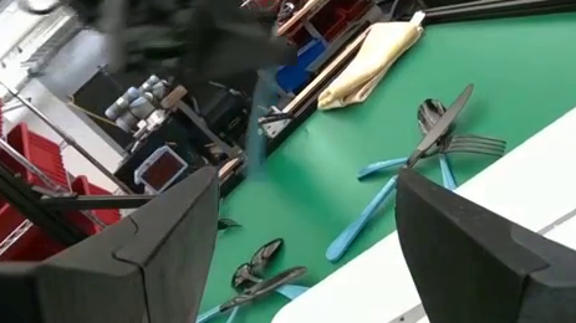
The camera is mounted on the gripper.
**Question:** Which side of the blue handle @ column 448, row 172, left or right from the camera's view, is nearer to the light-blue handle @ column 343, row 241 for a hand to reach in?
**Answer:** left

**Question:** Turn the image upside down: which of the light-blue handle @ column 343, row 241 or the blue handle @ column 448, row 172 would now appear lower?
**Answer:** the blue handle

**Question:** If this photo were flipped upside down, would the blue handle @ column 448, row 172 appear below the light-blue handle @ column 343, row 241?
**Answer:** yes

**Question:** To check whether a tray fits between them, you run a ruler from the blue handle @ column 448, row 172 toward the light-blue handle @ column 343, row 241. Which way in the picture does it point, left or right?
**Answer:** left

